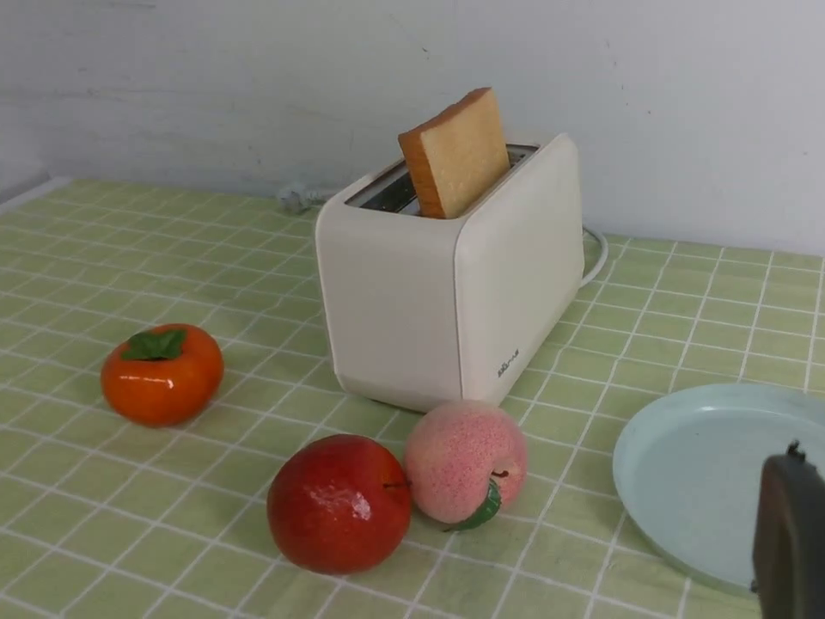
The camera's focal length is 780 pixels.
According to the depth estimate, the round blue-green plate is 55.3 cm from the camera.
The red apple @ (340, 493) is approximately 8.1 cm in width.
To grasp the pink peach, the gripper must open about 7.5 cm.
